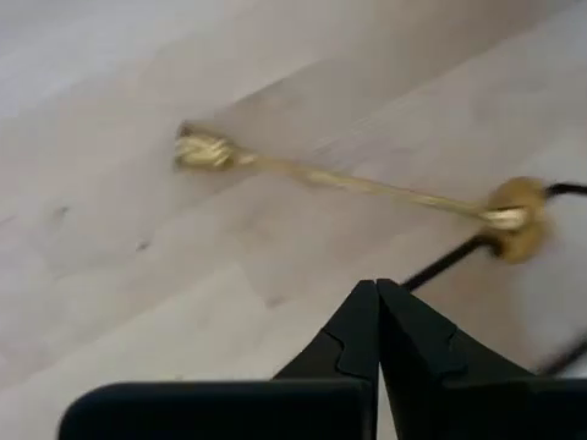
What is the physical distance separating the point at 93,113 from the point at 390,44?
0.199m

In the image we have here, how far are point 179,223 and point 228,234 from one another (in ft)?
0.108

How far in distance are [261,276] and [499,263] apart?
0.201 m

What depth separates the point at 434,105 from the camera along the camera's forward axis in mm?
286

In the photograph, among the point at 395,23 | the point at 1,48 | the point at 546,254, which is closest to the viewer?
the point at 1,48

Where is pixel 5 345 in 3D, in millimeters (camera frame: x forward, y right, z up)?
(274, -185, -81)

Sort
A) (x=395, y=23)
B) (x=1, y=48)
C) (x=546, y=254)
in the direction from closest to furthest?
(x=1, y=48) < (x=395, y=23) < (x=546, y=254)

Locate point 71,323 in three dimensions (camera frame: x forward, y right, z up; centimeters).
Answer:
(27.7, -14.6, -6.9)

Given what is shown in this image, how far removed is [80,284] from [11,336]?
0.054m

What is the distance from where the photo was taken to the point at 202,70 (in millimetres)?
259

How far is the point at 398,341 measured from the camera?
0.077 metres

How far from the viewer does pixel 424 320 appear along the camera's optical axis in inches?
2.98

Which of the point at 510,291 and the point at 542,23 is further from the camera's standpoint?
the point at 510,291

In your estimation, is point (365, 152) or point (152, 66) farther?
point (365, 152)

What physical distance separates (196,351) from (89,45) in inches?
8.28

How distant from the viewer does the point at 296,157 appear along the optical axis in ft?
0.912

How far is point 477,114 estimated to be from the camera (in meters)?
0.292

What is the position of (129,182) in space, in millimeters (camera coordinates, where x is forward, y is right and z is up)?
(266, -104, 24)

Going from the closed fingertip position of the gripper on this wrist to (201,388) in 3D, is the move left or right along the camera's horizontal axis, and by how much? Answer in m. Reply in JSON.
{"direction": "left", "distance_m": 0.030}

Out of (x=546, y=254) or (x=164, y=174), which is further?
(x=546, y=254)

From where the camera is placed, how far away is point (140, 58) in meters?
0.253

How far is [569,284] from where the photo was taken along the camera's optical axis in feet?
1.108

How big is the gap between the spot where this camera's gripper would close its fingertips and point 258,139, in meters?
0.186

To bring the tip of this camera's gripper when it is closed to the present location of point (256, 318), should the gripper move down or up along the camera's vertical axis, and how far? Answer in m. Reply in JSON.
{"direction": "down", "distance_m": 0.053}

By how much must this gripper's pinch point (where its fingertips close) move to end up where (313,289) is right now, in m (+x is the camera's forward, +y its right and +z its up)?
(0.191, -0.006, -0.032)

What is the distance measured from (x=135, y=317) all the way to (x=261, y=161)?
13.7 cm

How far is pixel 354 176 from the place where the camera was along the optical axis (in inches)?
11.29
